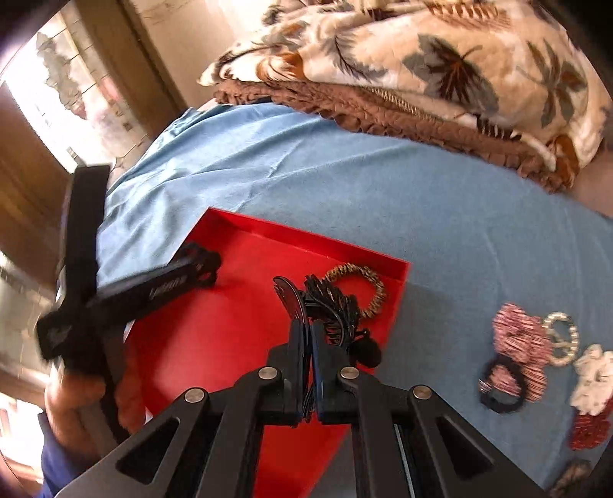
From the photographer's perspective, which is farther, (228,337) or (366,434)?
(228,337)

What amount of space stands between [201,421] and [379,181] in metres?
0.307

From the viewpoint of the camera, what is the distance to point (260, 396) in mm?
67

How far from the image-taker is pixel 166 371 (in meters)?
0.208

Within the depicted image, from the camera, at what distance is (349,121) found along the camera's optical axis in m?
0.353

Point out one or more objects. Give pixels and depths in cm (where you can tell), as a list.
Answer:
- blue cloth (441, 230): 23.2 cm
- folded floral blanket (422, 58)
- pearl ring brooch (561, 337)
- black hair tie (502, 398)
- red box (215, 345): 21.7 cm
- brown-gold scrunchie (356, 287): 21.9 cm

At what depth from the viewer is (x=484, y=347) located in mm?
163

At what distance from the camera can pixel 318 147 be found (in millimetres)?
346

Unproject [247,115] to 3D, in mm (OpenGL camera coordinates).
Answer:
(-115, 311, -409)

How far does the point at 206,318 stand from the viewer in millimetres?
233

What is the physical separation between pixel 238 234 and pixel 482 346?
0.297 meters

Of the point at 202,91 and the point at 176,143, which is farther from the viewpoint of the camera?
the point at 202,91

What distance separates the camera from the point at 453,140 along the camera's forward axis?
280mm

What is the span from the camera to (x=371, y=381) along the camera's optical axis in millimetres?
71

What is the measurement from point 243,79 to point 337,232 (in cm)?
42.6

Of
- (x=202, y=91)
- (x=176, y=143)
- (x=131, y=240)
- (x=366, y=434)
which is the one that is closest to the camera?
(x=366, y=434)

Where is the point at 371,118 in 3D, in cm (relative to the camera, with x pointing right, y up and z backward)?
(11.7, 25.1, -33.4)

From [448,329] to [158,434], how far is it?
0.738ft
